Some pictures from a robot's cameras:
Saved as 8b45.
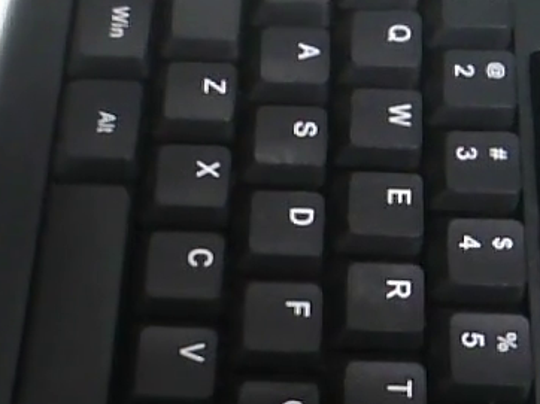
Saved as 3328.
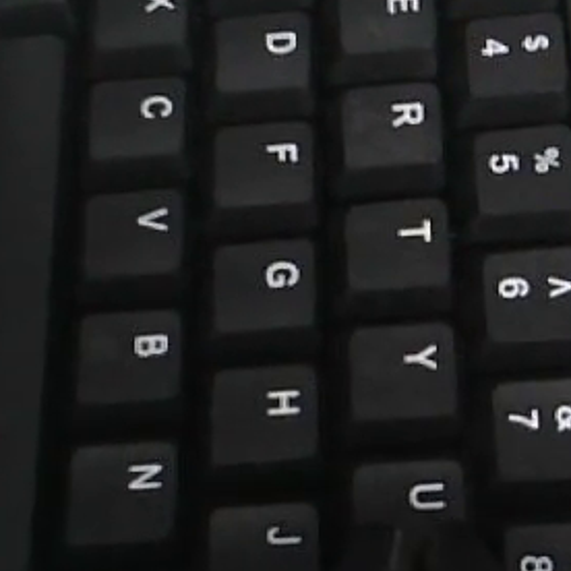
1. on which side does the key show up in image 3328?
right
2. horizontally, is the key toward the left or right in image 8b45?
left
